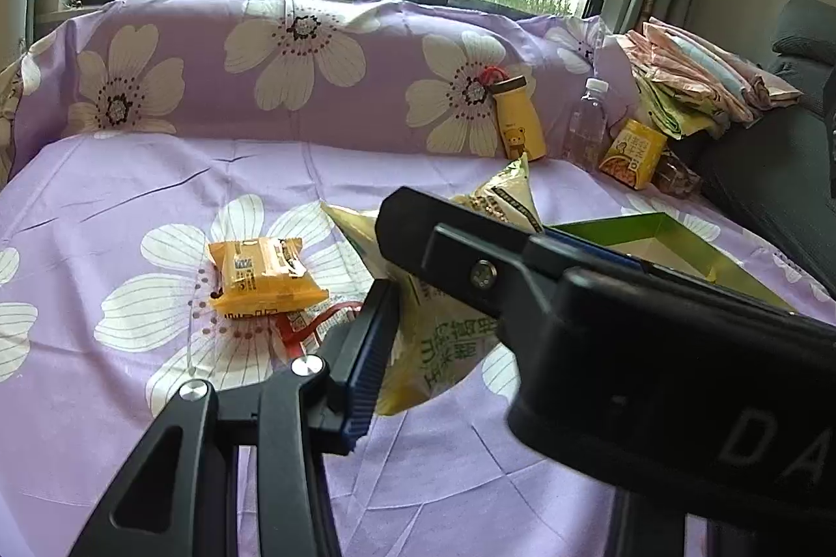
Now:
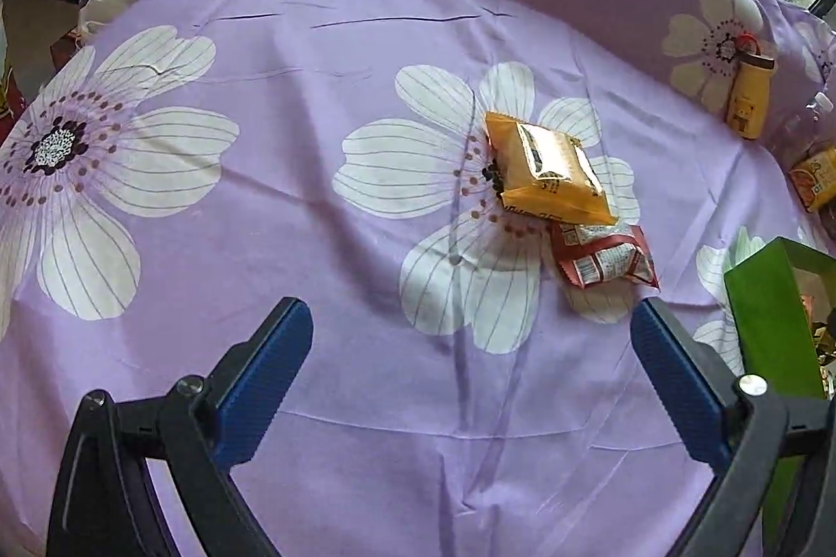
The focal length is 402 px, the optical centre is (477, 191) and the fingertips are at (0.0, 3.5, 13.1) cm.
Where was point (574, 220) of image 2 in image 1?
[290, 306]
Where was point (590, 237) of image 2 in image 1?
[315, 317]
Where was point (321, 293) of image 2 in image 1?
[99, 417]
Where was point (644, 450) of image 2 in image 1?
[449, 498]
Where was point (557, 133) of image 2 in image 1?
[272, 239]
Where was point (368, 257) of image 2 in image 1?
[123, 384]
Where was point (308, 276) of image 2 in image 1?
[89, 406]
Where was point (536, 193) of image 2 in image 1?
[238, 295]
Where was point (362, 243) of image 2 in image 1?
[118, 375]
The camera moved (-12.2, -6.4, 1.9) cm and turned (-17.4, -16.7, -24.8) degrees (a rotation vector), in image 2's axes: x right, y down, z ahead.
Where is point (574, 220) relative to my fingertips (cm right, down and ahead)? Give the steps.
In image 1: (290, 306)
Lens distortion: too large to triangulate
Depth: about 26.3 cm
Right of the camera: about 6.5 cm
Down from the camera: about 1.9 cm
From the fingertips = (right, down, depth) - fingertips = (6.5, 1.9, 26.3) - (0.0, 3.5, 13.1) = (6.5, -1.6, 13.2) cm
Between the fingers? no
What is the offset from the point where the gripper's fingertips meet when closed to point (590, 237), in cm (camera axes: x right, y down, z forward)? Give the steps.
In image 1: (315, 317)
Lens distortion: too large to triangulate
Depth: about 27.0 cm
Right of the camera: about 7.8 cm
Down from the camera: about 3.2 cm
From the fingertips = (right, down, depth) - fingertips = (7.8, 3.2, 27.0) - (0.0, 3.5, 13.1) = (7.8, -0.3, 13.9) cm
Between the fingers? no
